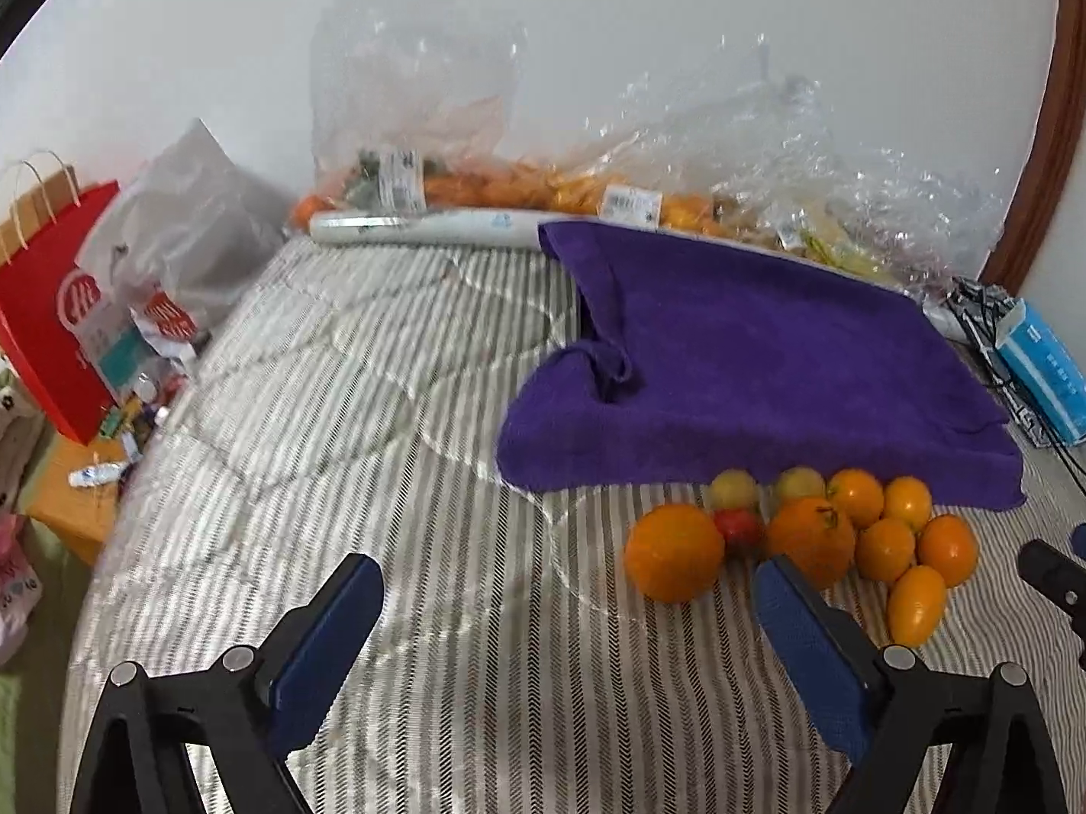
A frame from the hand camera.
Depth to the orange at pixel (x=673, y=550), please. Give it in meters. 0.171 m.
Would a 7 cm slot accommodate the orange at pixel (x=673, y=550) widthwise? Yes.
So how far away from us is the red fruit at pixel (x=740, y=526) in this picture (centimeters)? 19.1 cm.
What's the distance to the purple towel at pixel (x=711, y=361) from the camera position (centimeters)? 29.0 cm.
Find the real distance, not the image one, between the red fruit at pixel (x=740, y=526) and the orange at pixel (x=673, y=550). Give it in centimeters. 4.0 cm.
